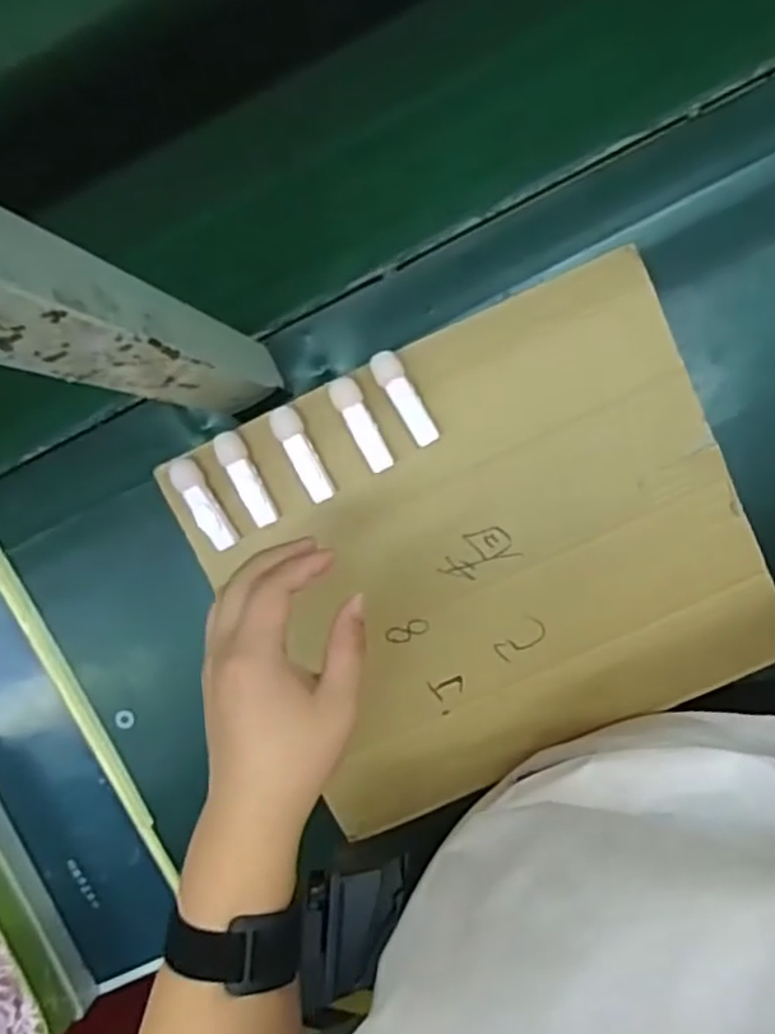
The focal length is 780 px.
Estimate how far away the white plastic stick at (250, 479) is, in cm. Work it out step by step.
Endpoints: (222, 433), (272, 525)
Actual size: about 6.8 cm
Size in pixels = sqrt((272 - 222)^2 + (525 - 433)^2) = 105 px
Depth = focal length * actual size / size in pixels = 780 * 6.8 / 105 = 50.5 cm
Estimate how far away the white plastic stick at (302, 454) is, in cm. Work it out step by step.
Endpoints: (278, 408), (324, 501)
Actual size: about 6.8 cm
Size in pixels = sqrt((324 - 278)^2 + (501 - 408)^2) = 104 px
Depth = focal length * actual size / size in pixels = 780 * 6.8 / 104 = 51.0 cm
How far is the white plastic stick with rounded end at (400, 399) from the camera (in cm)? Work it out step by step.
Endpoints: (378, 353), (429, 445)
Actual size: about 6.8 cm
Size in pixels = sqrt((429 - 378)^2 + (445 - 353)^2) = 105 px
Depth = focal length * actual size / size in pixels = 780 * 6.8 / 105 = 50.5 cm
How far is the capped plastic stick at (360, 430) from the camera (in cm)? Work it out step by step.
Endpoints: (337, 378), (383, 471)
Actual size: about 6.7 cm
Size in pixels = sqrt((383 - 337)^2 + (471 - 378)^2) = 104 px
Depth = focal length * actual size / size in pixels = 780 * 6.7 / 104 = 50.2 cm
